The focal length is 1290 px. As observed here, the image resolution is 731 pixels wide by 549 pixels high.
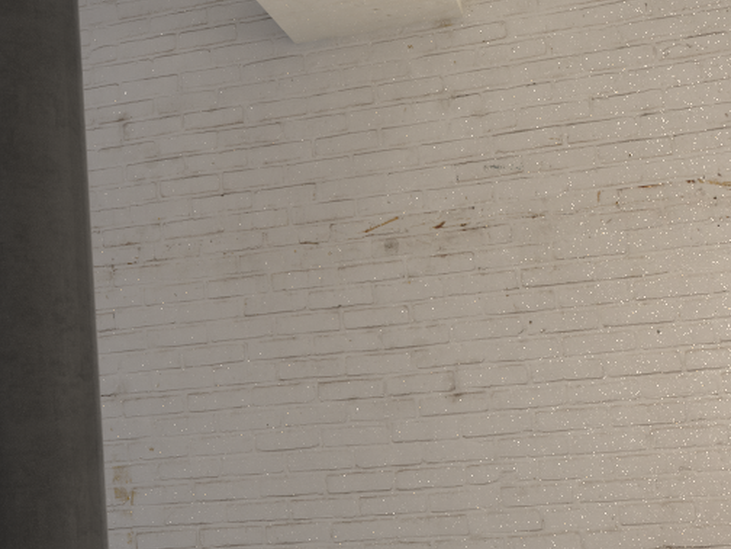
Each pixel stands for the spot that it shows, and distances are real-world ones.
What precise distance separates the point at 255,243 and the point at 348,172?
41 centimetres

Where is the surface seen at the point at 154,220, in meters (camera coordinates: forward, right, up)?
(4.55, -0.75, 0.19)

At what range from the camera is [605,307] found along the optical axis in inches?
166

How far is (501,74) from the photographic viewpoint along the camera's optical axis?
4364 mm

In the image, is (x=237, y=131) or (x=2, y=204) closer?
(x=2, y=204)

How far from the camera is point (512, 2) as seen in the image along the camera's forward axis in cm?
438

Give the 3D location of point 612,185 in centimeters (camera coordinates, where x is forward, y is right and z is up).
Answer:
(426, 79, 29)

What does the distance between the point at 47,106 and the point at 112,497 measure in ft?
5.61

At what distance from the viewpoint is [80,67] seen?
3458 mm

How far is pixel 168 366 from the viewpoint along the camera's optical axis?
4.48 m

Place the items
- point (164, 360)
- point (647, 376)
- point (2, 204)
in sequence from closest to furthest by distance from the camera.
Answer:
1. point (2, 204)
2. point (647, 376)
3. point (164, 360)

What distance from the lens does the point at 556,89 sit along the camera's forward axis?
170 inches

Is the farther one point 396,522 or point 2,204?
point 396,522

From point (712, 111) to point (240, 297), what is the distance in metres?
1.66

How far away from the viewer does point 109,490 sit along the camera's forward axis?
14.7 ft

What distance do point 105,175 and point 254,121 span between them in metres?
0.59

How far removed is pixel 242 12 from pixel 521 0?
0.98 metres

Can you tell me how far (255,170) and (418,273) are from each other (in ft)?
2.23

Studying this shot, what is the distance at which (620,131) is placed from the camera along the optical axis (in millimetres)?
4269

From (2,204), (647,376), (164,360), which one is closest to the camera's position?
(2,204)

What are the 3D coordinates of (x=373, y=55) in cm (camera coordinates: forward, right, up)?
(446, 3, 76)

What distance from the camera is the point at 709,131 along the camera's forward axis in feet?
13.8

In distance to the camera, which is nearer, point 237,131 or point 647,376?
point 647,376
